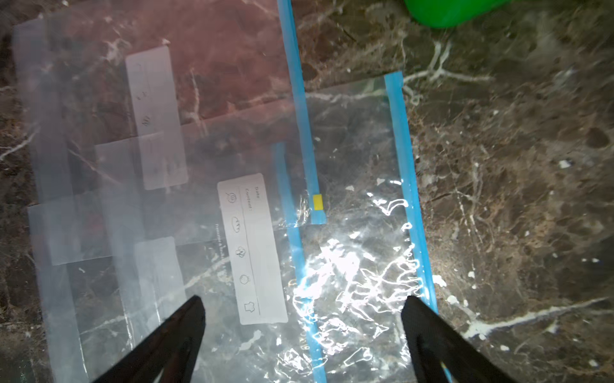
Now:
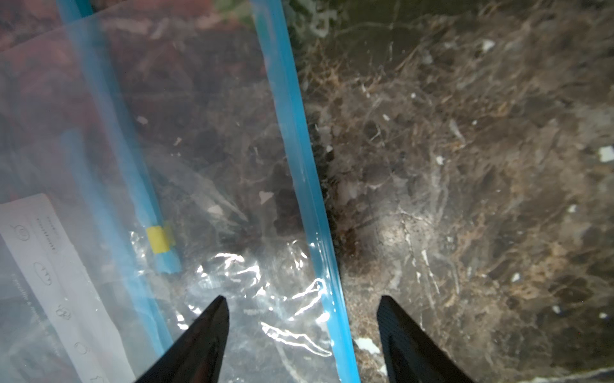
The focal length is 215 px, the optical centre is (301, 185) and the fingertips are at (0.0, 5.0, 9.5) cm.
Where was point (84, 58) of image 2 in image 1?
[296, 108]
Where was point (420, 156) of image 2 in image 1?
[466, 162]
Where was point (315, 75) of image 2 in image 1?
[411, 121]
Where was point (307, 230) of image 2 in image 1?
[405, 197]
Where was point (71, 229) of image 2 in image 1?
[265, 196]
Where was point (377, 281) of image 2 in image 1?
[444, 234]
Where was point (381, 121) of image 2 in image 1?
[445, 144]
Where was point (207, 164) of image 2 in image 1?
[349, 163]
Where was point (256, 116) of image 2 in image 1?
[380, 138]
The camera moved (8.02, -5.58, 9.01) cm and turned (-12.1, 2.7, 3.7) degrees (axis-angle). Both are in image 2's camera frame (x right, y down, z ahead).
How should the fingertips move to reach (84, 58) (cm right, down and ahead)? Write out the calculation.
Same point in image 1: (296, 108)
Lens distortion: small
Without the rotation = (296, 108) rotated by (12.1, -2.7, -3.7) degrees = (278, 52)
Shift in x = 278 - 84 = 194 px
Pixels from centre = 278 - 301 = -23 px
Depth = (focal length * move right - pixels from centre * move ahead) / shift = (215 * 8.02 - (-23) * 9.01) / 194 = (1724.3 - (-207.23)) / 194 = 1931.53 / 194 = 10.0 cm
Right of the camera ~ -10.2 cm
Down from the camera ~ -5.5 cm
From the fingertips = (right, down, depth) - fingertips = (-10.2, -5.5, 10.0) - (0.0, 5.0, 9.5) = (-10.2, -10.5, 0.5) cm
Would the fingertips close on that exact spot? no
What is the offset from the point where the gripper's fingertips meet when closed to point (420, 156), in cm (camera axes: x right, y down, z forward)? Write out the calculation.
Same point in image 1: (466, 162)
Lens distortion: small
Without the rotation = (466, 162) rotated by (12.1, -2.7, -3.7) degrees = (455, 105)
Shift in y = 105 - 156 = -51 px
Pixels from centre = 105 - 185 = -80 px
Depth = (focal length * move down - pixels from centre * move ahead) / shift = (215 * (-5.58) - (-80) * 9.01) / (-51) = (-1199.7 - (-720.8)) / (-51) = -478.9 / (-51) = 9.4 cm
Right of the camera = (x - centre x) * depth / focal length = (420 - 301) * 9.4 / 215 = 5.2 cm
Down from the camera = (y - centre y) * depth / focal length = (156 - 185) * 9.4 / 215 = -1.3 cm
From the fingertips = (right, down, depth) - fingertips = (5.2, -1.3, 9.4) - (0.0, 5.0, 9.5) = (5.2, -6.3, -0.1) cm
Would the fingertips close on that exact spot? no
